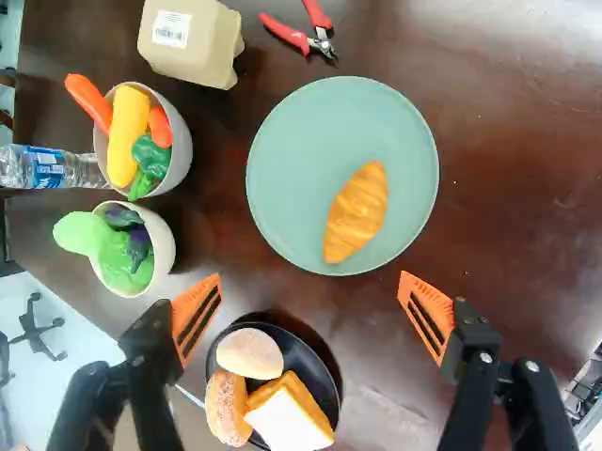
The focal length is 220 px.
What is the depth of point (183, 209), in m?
0.401
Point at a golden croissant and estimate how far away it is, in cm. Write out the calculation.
Location: (356, 212)
Edges: (346, 257), (367, 163)
Apparent size = sqrt((367 - 346)^2 + (257 - 163)^2) = 96 px
True size ≈ 12.2 cm
Distance from the camera = focal length * true size / apparent size = 220 * 12.2 / 96 = 28.0 cm
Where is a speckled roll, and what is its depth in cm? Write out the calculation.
Location: (227, 409)
Edges: (206, 411), (245, 406)
Apparent size = sqrt((245 - 206)^2 + (411 - 406)^2) = 39 px
True size ≈ 6.4 cm
Distance from the camera = focal length * true size / apparent size = 220 * 6.4 / 39 = 36.1 cm
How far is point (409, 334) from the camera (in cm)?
31.6
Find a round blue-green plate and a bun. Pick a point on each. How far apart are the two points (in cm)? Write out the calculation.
Round blue-green plate: pixel (296, 155), depth ≈ 31.6 cm
Bun: pixel (249, 353), depth ≈ 33.6 cm
Difference in the image plane ≈ 30.0 cm
Depth difference = 33.6 - 31.6 = 2.0 cm
Total distance = sqrt(difference in the image plane^2 + depth difference^2) = sqrt(30.0^2 + 2.0^2) = 30.1 cm
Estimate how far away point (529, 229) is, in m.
0.257
